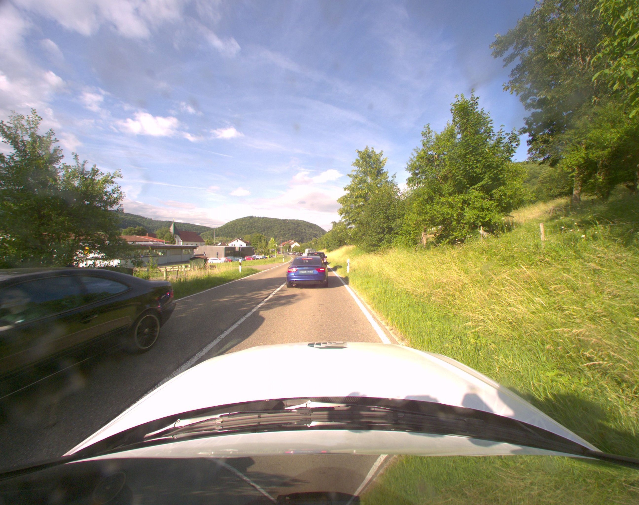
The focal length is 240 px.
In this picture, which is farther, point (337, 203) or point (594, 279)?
point (337, 203)

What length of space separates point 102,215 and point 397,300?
937 cm

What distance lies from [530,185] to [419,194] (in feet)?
17.7

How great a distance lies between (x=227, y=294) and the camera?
8838 millimetres

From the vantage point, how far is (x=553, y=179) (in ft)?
51.0

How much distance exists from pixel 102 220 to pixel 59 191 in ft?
3.48

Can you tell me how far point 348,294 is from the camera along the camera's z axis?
859cm

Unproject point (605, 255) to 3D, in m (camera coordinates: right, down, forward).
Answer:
(5.40, 0.08, 4.58)

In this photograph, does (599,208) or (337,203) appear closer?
(599,208)

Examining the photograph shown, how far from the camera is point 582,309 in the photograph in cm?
356

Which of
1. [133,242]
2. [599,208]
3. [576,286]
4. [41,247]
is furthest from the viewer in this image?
[599,208]

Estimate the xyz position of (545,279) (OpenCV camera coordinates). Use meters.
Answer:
(4.62, 0.58, 4.98)

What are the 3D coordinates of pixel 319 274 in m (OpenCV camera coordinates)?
(-0.19, 0.96, 9.71)

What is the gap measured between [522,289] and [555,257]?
6.31 feet

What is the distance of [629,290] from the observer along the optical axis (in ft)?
12.1

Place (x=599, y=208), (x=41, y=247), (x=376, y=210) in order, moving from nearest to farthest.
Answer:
(x=41, y=247)
(x=599, y=208)
(x=376, y=210)

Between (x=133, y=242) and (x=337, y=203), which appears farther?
(x=337, y=203)

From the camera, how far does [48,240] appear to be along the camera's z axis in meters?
6.21

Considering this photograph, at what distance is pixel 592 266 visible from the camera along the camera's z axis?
4.47m

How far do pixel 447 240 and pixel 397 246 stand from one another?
32.8 ft

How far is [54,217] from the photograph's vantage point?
6.95 m

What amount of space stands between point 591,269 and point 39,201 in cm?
1265

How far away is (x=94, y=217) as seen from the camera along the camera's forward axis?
721cm
